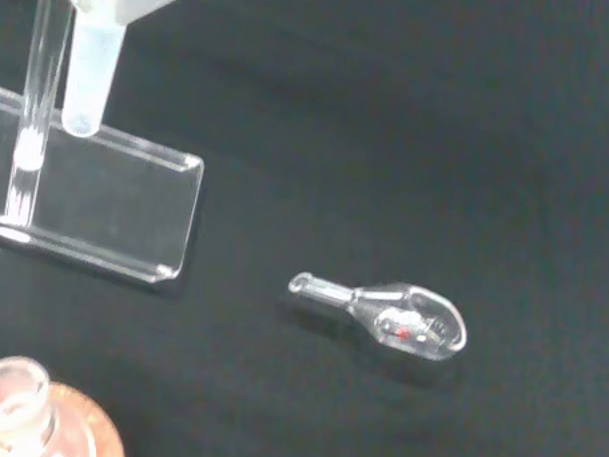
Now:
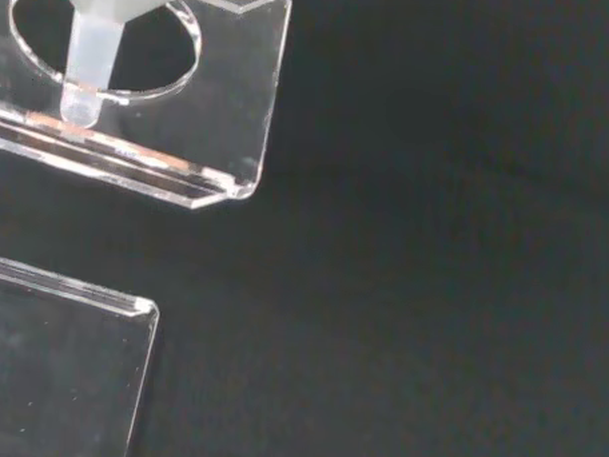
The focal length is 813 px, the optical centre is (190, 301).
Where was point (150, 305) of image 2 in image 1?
[196, 161]
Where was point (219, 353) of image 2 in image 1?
[246, 199]
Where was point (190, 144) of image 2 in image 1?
out of view
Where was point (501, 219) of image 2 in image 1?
[454, 129]
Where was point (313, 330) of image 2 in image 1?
[314, 190]
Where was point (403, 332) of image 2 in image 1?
[380, 196]
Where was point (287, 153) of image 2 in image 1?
[292, 72]
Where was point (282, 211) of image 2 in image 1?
[289, 111]
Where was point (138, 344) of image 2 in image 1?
[187, 187]
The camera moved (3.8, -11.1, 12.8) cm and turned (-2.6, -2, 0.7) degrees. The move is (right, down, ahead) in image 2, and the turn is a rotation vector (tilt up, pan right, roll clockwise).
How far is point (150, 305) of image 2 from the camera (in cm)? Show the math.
In image 1: (196, 161)
Lens distortion: small
Corrected for the turn = (196, 161) rotated by (2.6, 2, -0.7) degrees = (223, 122)
Shift in y = 122 − 305 = -183 px
Pixels from centre = 122 − 301 = -179 px
Depth = (focal length × move down − pixels from centre × move ahead) ÷ shift = (813 × (-11.1) − (-179) × 12.8) ÷ (-183) = (-9024.3 − (-2291.2)) ÷ (-183) = -6733.1 ÷ (-183) = 36.8 cm
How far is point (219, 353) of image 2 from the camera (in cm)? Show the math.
In image 1: (246, 199)
Lens distortion: small
Corrected for the turn = (246, 199) rotated by (2.6, 2, -0.7) degrees = (274, 160)
Shift in y = 160 − 353 = -193 px
Pixels from centre = 160 − 301 = -141 px
Depth = (focal length × move down − pixels from centre × move ahead) ÷ shift = (813 × (-11.1) − (-141) × 12.8) ÷ (-193) = (-9024.3 − (-1804.8)) ÷ (-193) = -7219.5 ÷ (-193) = 37.4 cm
